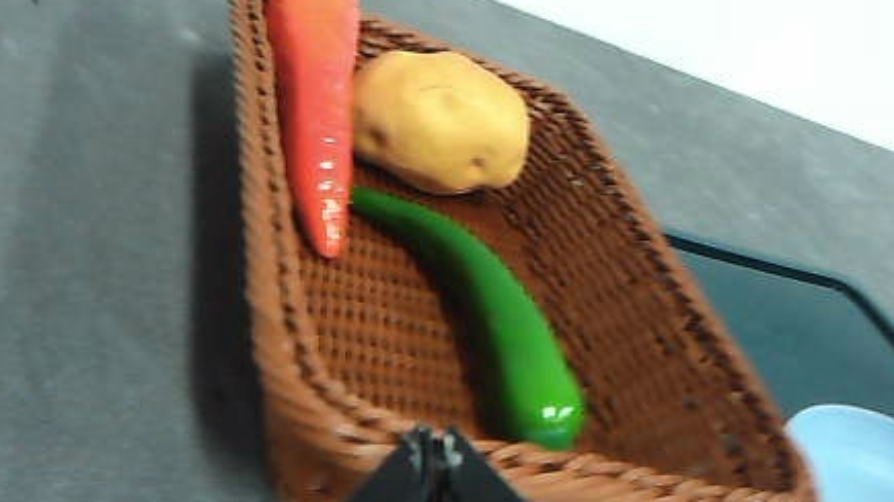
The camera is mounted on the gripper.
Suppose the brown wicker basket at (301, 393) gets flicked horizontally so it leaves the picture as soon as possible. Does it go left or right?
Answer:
Left
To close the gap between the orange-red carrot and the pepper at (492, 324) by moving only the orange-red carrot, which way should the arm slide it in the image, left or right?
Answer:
Right
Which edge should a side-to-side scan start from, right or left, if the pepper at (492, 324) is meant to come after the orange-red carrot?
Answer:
Left
